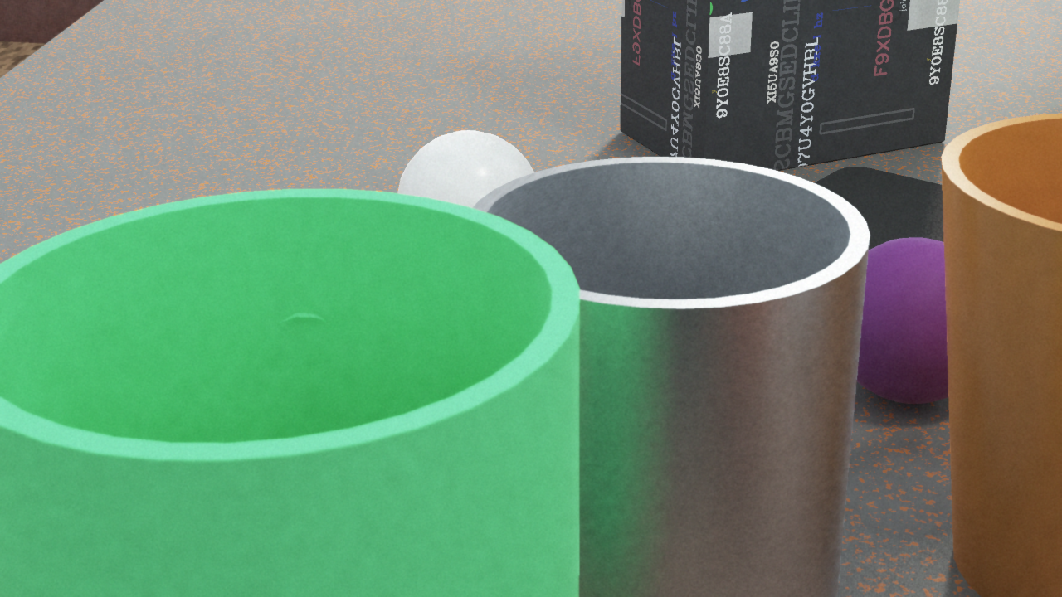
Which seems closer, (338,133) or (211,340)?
(211,340)

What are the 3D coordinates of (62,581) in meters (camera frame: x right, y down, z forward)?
(-0.044, 0.027, 0.141)

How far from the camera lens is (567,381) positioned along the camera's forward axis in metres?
0.15

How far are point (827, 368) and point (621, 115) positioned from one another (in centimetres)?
31.3

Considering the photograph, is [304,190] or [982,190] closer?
[304,190]

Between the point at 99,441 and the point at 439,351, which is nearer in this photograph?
the point at 99,441

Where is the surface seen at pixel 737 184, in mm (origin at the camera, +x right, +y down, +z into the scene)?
(38, -21, 276)

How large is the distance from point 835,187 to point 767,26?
5.8 centimetres

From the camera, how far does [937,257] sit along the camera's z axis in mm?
340

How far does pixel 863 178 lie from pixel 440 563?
354 millimetres

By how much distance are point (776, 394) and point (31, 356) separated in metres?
0.11

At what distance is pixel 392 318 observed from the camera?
0.20 metres

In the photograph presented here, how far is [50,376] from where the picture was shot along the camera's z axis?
0.18 meters

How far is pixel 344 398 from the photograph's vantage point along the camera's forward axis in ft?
0.66

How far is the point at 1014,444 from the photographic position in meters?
0.26

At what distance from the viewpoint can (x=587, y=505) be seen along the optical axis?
0.24m

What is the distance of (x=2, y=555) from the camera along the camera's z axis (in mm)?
147
